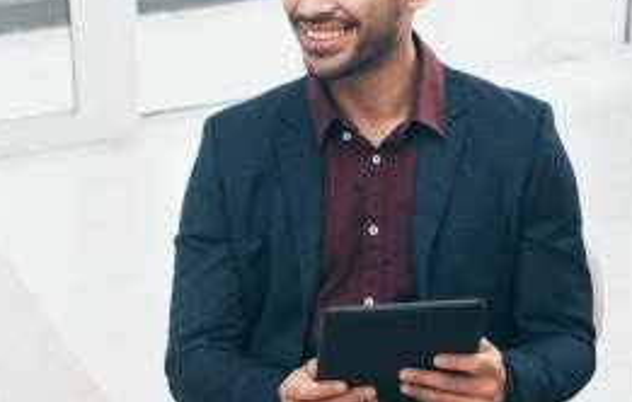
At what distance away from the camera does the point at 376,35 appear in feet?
5.83

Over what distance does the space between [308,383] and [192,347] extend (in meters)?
0.20

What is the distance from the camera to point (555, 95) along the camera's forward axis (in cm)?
480

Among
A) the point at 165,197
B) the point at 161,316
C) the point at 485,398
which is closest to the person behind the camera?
the point at 485,398

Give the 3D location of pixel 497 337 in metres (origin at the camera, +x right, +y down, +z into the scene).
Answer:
(0.22, 0.17, 1.85)

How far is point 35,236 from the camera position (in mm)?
3736

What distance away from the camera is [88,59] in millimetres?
4339

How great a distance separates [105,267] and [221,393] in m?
1.86

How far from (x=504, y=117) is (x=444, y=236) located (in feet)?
0.54

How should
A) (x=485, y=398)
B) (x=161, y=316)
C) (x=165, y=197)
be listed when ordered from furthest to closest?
(x=165, y=197) → (x=161, y=316) → (x=485, y=398)

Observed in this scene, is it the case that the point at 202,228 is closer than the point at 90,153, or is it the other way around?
the point at 202,228

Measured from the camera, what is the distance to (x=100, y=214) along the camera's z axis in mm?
3877

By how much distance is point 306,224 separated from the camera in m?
1.80

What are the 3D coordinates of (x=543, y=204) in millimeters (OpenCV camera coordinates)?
(273, 5, 1799)

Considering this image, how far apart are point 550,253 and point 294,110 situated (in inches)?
14.1

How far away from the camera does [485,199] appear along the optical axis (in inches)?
70.4

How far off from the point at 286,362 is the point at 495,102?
41 centimetres

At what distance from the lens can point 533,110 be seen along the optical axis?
1.84 metres

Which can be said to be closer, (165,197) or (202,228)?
(202,228)

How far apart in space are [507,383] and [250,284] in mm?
344

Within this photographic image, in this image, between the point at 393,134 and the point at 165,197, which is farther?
the point at 165,197

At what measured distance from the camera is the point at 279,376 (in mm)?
1749

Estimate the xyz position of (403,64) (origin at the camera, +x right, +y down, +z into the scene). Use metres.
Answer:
(0.11, -0.17, 1.83)
